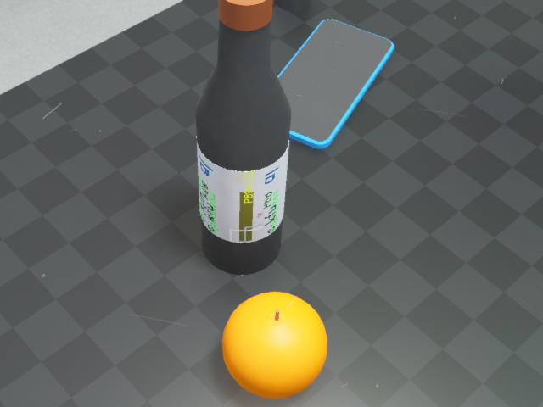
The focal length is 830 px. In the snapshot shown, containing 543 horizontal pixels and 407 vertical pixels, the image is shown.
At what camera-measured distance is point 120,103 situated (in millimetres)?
715

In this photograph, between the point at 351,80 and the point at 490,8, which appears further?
the point at 490,8

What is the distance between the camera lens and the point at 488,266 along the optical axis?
621 millimetres

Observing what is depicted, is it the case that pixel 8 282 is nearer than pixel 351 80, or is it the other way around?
pixel 8 282

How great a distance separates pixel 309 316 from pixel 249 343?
42mm

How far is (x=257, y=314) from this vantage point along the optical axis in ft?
1.694

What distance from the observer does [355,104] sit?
719 mm

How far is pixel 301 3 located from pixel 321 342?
1.293 feet

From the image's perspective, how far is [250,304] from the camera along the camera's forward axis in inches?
20.68

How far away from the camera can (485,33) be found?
2.602 feet

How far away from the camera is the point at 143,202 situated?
2.124ft

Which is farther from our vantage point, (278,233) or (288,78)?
(288,78)

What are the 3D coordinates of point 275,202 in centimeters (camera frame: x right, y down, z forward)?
(0.3, -0.1, 55.8)

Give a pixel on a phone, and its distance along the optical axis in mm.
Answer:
(330, 79), 732 mm

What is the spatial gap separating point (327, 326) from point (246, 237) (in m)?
0.085

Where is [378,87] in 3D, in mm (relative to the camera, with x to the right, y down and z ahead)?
(96, -103, 740)

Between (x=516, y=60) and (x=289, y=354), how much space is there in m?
0.409

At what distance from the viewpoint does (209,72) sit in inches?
29.29
